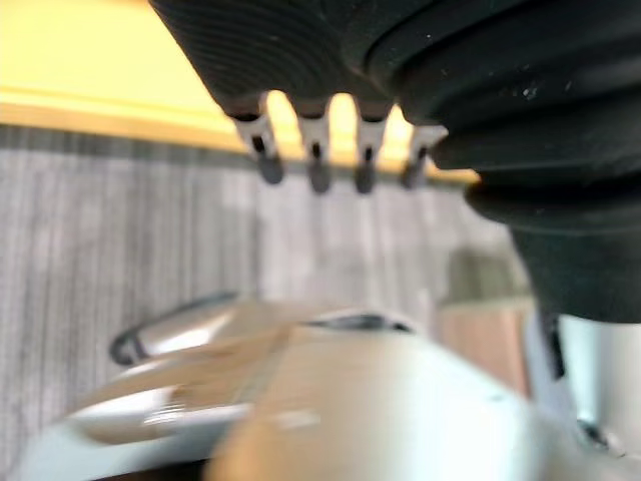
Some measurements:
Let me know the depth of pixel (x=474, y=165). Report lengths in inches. around 2.5 in
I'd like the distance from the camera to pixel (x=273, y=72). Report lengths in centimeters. around 8.0 cm
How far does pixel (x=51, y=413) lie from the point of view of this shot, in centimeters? around 40.4 cm
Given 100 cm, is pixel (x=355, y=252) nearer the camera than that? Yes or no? yes
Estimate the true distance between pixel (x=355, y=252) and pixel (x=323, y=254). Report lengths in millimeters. around 68 mm
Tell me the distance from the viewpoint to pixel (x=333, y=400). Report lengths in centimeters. around 12.4 cm
